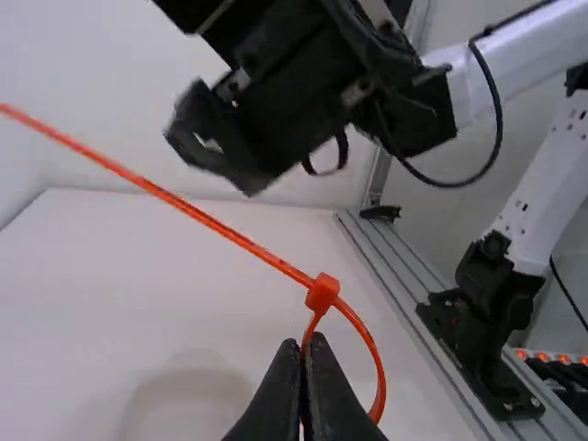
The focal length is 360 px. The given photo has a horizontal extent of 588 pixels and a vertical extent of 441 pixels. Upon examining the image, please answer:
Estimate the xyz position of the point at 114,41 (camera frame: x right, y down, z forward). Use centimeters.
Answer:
(-38.4, -37.4, 72.7)

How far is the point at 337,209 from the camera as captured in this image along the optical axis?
1.003 m

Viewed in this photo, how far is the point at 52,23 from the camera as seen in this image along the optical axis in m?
0.693

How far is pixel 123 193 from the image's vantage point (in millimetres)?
852

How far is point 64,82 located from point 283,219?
0.551m

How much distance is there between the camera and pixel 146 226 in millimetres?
728

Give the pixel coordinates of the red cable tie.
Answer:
[321,294]

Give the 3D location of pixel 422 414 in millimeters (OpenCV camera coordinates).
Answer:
(148, 235, 438)

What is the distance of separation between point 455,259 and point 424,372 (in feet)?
2.443

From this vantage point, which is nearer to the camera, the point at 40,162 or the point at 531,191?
the point at 531,191

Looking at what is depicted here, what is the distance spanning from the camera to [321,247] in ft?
2.578

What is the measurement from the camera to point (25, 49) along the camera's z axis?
0.701 meters

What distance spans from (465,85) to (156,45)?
0.689 metres

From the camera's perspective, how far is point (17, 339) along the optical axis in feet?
1.412

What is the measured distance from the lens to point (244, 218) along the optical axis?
851mm

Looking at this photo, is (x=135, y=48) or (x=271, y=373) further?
(x=135, y=48)

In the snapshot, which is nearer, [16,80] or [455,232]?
[16,80]

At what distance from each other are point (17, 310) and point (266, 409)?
0.560m
